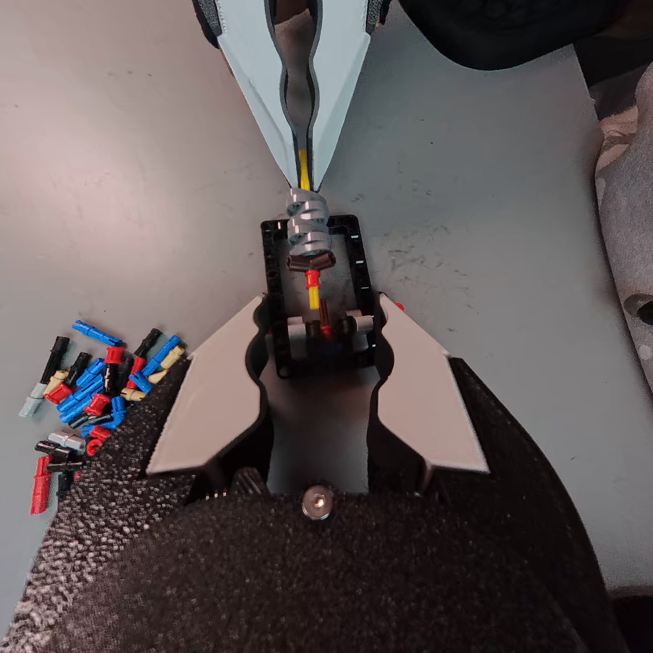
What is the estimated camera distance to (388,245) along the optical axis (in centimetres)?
16.6

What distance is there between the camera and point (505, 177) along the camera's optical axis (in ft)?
0.594

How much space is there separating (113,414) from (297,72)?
0.785 ft

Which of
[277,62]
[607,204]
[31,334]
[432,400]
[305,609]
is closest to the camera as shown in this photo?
[305,609]

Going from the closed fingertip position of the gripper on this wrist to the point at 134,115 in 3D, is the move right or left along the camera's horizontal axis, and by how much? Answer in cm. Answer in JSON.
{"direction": "left", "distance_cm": 12.2}

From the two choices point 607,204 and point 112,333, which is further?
point 607,204

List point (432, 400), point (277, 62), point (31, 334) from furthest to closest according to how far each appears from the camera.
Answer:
point (31, 334) → point (277, 62) → point (432, 400)

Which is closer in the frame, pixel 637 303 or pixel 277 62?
pixel 277 62

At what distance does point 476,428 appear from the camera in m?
0.070

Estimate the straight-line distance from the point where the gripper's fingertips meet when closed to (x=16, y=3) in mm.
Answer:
297

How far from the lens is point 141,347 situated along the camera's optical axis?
14.0cm

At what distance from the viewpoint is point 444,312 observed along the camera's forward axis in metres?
0.159

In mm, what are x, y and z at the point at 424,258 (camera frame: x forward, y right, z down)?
(165, 59, -41)

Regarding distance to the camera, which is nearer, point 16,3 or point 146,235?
point 146,235

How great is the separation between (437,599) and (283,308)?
0.123 meters

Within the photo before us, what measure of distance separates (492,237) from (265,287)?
14.3 cm

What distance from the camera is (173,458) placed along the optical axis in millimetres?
63

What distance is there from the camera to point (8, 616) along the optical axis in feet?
0.383

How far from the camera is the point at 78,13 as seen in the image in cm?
18.8

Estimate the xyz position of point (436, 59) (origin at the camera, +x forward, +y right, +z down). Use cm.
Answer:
(19.9, 8.0, -19.4)

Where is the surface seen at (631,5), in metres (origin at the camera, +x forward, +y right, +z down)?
(0.227, 0.253, -0.266)

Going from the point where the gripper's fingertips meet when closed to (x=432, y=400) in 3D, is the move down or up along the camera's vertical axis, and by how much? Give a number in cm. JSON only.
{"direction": "down", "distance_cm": 3.5}

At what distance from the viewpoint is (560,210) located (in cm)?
17.8

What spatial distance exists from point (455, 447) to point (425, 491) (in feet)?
0.043

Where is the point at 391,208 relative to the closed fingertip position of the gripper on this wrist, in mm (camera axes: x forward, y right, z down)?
(19, 41, -59)

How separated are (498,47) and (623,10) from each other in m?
0.136

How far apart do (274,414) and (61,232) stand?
15.8cm
